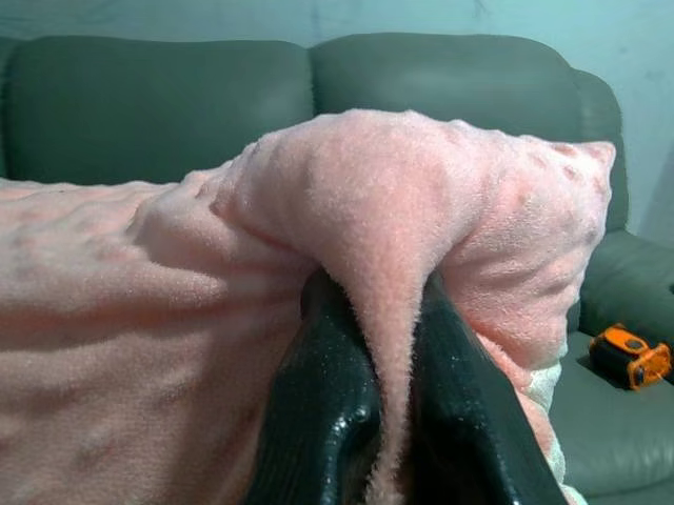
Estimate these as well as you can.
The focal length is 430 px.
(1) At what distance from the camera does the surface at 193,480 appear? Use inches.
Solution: 4 inches
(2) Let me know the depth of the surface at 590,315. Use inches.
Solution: 34 inches
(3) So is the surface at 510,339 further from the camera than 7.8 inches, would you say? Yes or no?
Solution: No
